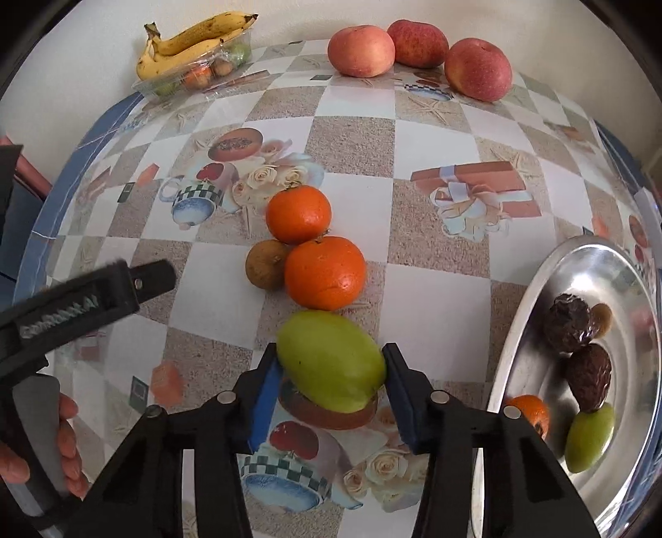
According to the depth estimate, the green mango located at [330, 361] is 10 centimeters from the camera.
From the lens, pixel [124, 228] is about 18 centimeters away.
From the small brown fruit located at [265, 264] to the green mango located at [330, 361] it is 6 centimeters.
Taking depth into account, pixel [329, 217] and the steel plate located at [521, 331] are 12 centimeters apart.
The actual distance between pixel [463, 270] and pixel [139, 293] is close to 18 centimeters.
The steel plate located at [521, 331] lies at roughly 9 centimeters from the camera.
